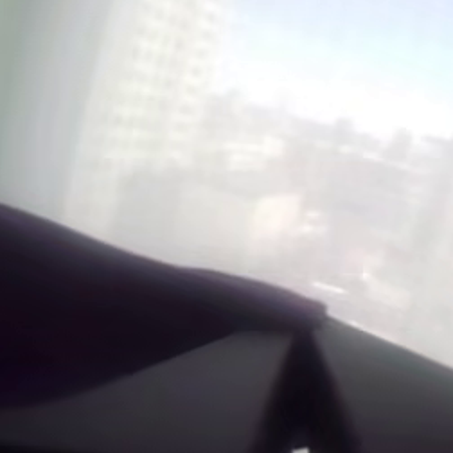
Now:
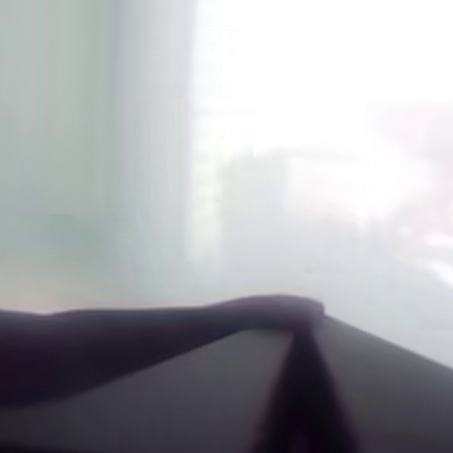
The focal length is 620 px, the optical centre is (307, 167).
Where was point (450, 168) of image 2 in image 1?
[343, 218]
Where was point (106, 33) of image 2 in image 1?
[20, 13]
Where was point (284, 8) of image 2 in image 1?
[202, 20]
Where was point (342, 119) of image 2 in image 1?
[239, 147]
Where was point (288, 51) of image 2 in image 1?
[197, 66]
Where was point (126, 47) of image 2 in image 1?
[36, 32]
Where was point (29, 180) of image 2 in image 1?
out of view
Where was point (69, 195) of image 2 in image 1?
out of view
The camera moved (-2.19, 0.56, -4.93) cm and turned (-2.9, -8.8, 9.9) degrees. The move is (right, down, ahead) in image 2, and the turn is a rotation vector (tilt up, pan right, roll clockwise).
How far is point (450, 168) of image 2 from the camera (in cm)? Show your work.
Same point in image 1: (343, 218)
Lens distortion: small
Without the rotation = (343, 218) rotated by (2.9, 8.8, -9.9) degrees = (445, 172)
Disparity in x = 445 - 450 = -5 px, too small to triangulate
Estimated depth ≈ 83.2 cm
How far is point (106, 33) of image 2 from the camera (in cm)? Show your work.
Same point in image 1: (20, 13)
Lens distortion: too large to triangulate
Estimated depth ≈ 106.7 cm
